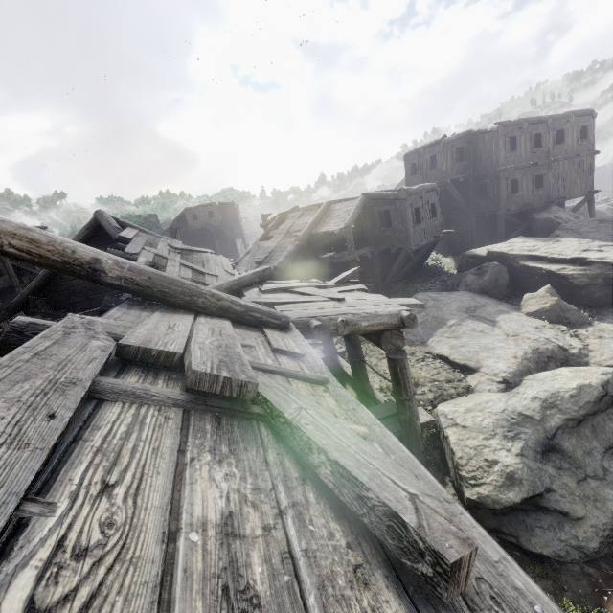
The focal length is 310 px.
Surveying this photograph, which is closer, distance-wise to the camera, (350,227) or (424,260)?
(350,227)

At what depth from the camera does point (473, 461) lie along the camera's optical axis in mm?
6012

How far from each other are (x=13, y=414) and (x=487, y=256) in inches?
706

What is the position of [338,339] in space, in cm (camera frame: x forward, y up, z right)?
(1272, -137, 133)

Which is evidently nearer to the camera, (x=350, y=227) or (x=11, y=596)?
(x=11, y=596)

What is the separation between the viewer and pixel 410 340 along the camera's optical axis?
457 inches

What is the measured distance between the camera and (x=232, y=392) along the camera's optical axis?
197 cm

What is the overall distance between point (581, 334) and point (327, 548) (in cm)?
1235

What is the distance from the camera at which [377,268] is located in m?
18.1

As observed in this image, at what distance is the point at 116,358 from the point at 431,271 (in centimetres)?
2085

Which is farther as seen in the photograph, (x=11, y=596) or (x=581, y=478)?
(x=581, y=478)

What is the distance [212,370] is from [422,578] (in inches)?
57.4

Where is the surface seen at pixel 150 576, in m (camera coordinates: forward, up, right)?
(0.94, -0.83, -0.48)

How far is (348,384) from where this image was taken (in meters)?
9.45

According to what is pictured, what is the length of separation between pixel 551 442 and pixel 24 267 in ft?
139

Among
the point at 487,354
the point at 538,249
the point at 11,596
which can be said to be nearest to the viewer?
the point at 11,596

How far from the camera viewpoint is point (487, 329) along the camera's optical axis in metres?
10.3

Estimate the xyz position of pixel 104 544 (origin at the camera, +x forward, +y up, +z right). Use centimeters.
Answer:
(98, -76, -64)

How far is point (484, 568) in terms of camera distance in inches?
54.3

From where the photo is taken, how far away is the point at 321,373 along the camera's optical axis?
340 cm

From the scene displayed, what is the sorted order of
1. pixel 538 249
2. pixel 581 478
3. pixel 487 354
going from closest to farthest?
pixel 581 478 < pixel 487 354 < pixel 538 249

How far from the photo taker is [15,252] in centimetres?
352

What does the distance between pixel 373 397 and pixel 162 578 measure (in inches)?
302
